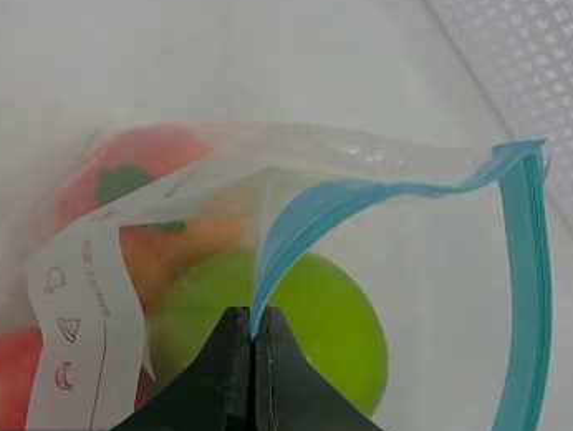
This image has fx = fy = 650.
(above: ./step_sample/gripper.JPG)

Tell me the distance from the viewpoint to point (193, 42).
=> The camera is 34.2 cm from point (193, 42).
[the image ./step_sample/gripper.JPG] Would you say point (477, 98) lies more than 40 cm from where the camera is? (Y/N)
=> Y.
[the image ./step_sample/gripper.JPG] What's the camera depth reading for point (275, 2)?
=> 38.5 cm from the camera.
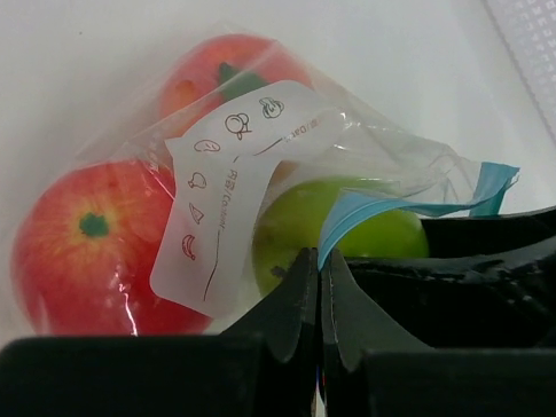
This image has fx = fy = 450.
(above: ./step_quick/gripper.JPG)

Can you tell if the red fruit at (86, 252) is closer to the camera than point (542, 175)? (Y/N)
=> Y.
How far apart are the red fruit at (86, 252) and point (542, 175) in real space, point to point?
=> approx 41.0 cm
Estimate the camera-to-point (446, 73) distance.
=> 36.0 cm, roughly.
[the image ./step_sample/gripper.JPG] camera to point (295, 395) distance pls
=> That's 9.2 cm.
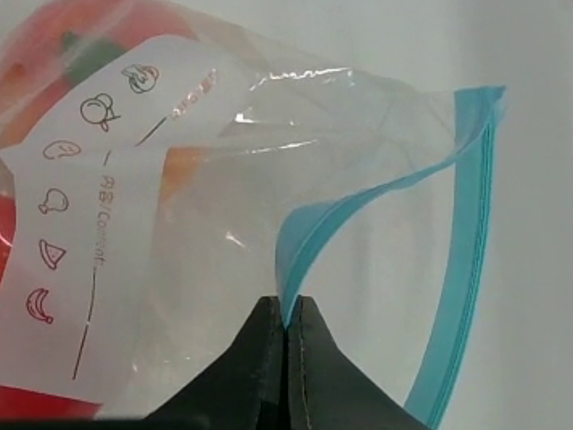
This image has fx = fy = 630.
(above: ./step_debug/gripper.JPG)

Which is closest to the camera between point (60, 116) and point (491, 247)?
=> Closer: point (60, 116)
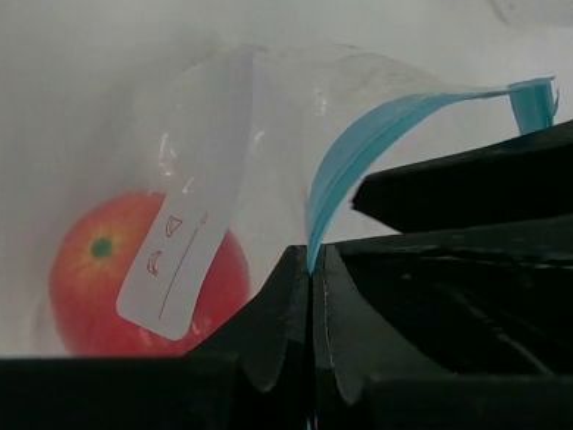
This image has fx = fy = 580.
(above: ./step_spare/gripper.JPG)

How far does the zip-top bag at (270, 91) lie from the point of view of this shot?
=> The zip-top bag at (270, 91) sits about 33.9 cm away.
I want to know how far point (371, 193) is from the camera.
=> 18.2 cm.
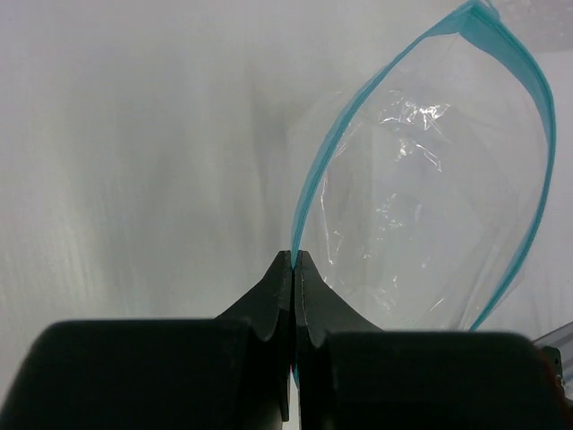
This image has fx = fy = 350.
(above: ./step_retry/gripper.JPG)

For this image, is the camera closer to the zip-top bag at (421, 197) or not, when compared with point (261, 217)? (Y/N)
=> N.
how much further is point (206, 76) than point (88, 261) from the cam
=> Approximately 3.0 cm.
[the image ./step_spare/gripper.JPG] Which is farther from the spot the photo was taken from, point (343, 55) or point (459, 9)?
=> Point (459, 9) is further away.
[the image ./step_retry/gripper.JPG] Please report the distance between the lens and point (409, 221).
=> Looks like 29.1 cm.
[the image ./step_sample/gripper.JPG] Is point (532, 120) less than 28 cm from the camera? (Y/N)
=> N.
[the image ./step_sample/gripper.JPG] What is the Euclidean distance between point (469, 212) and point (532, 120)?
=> 8.5 cm or so.
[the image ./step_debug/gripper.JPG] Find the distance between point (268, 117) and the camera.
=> I'd estimate 28.8 cm.
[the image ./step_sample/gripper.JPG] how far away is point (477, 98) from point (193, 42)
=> Around 23.2 cm, point to point.
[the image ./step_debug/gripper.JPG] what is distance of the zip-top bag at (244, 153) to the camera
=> Estimated at 27.5 cm.
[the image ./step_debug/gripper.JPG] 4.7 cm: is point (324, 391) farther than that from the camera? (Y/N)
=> Y.
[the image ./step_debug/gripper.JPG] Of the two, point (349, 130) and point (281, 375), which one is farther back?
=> It's point (349, 130).
